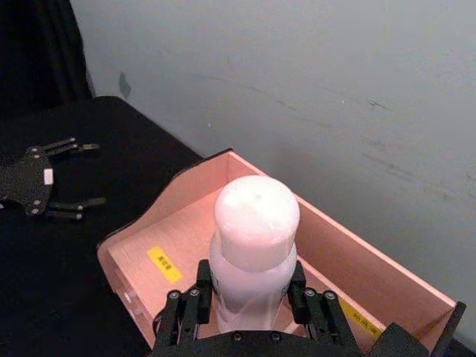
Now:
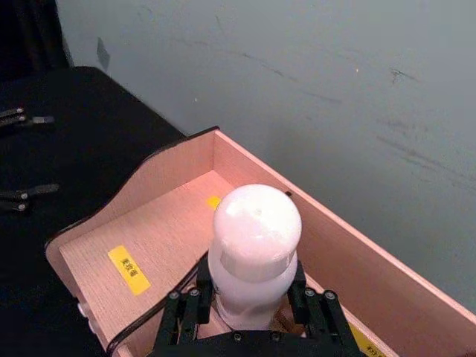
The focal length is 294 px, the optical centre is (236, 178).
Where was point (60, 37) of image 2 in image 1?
[84, 71]
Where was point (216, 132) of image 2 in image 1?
[230, 153]
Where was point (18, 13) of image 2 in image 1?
[51, 52]
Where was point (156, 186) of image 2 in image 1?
[182, 198]
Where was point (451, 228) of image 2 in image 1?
[426, 227]
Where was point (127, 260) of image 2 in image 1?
[162, 257]
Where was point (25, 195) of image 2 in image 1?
[81, 207]
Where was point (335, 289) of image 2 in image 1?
[332, 280]
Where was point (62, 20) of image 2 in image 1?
[87, 56]
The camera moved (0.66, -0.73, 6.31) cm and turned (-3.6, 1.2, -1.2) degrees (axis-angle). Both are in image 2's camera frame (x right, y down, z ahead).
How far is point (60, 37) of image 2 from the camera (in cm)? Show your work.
In image 1: (84, 71)
Lens distortion: small
Without the rotation = (84, 71) rotated by (3.6, -1.2, 1.2) degrees = (75, 45)
Shift in x = 75 - 60 = 15 px
Pixels from centre = 75 - 236 = -161 px
Depth = (focal length × move right - pixels from centre × move ahead) / shift = (294 × 0.66 - (-161) × 6.31) / 15 = (194.04 - (-1015.91)) / 15 = 1209.95 / 15 = 80.7 cm
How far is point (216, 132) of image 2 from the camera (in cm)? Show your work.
In image 1: (230, 153)
Lens distortion: small
Without the rotation = (230, 153) rotated by (3.6, -1.2, 1.2) degrees = (224, 134)
Shift in x = 224 - 216 = 8 px, too small to triangulate
Depth by eye ≈ 30.6 cm
